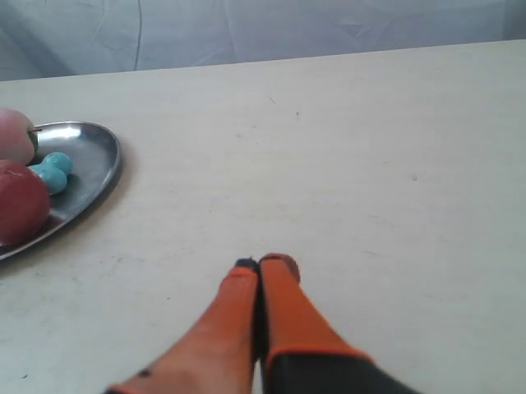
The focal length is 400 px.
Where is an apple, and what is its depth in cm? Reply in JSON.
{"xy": [25, 197], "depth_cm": 37.7}
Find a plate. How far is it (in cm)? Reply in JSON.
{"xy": [90, 144], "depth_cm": 53.1}
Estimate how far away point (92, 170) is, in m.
0.48
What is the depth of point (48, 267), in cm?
37.0
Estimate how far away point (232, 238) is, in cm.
36.4
